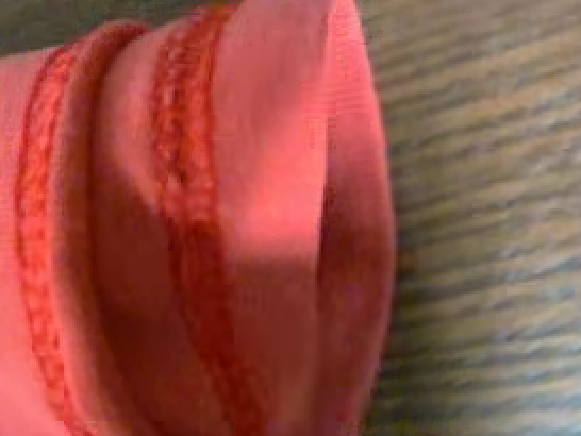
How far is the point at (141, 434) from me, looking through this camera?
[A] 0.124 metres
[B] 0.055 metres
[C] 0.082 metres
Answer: [C] 0.082 metres
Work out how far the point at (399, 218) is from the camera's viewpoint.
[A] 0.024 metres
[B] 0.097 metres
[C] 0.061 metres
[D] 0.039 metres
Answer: [B] 0.097 metres
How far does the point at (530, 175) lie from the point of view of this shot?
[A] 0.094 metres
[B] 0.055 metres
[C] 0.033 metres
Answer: [A] 0.094 metres
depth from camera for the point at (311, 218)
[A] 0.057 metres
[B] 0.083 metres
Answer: [B] 0.083 metres
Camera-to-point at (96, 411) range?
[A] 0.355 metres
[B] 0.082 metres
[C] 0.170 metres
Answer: [B] 0.082 metres
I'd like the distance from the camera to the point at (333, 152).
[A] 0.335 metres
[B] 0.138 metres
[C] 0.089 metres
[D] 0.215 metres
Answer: [C] 0.089 metres
